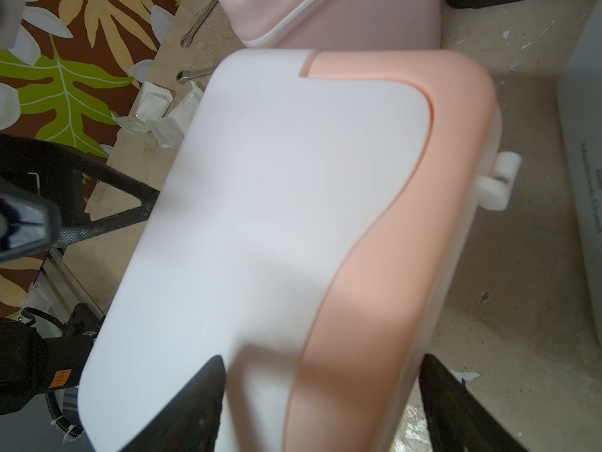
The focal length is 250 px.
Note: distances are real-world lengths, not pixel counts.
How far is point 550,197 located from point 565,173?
20 mm

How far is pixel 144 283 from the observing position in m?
0.138

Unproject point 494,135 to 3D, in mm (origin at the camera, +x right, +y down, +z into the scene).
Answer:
(64, -28, 79)

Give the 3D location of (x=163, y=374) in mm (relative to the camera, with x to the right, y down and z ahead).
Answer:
(-60, 62, 118)

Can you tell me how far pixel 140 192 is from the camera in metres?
0.189

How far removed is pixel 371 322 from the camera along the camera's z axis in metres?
0.079

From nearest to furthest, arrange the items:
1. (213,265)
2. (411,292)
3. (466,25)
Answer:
(411,292) → (213,265) → (466,25)

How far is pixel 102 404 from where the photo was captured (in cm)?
13.2

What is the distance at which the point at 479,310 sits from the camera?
0.613ft

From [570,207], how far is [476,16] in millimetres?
196

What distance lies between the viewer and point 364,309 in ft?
0.264

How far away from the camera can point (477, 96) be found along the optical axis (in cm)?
7.9

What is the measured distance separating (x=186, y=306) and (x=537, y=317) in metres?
0.228

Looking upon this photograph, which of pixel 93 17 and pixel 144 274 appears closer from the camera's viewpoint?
pixel 144 274

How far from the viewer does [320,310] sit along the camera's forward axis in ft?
0.287

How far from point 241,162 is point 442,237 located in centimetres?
9.1

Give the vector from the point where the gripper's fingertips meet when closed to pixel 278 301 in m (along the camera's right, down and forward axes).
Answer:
(-0.016, -0.024, 0.001)

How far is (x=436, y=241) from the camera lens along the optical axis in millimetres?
76

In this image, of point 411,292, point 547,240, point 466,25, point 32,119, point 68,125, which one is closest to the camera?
point 411,292

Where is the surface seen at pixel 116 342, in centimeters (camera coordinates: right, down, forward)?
(-9.5, 5.6, 13.9)

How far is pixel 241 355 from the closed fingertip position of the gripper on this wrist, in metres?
0.031

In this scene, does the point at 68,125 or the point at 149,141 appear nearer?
the point at 149,141

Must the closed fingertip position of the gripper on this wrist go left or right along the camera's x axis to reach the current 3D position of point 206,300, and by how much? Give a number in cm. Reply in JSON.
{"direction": "left", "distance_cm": 4.9}

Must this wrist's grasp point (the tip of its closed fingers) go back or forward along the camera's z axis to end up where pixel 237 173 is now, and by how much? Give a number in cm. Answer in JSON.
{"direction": "forward", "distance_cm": 2.7}

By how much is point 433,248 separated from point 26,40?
0.715m

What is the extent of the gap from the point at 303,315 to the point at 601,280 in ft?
0.665

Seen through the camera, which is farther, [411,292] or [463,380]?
[463,380]
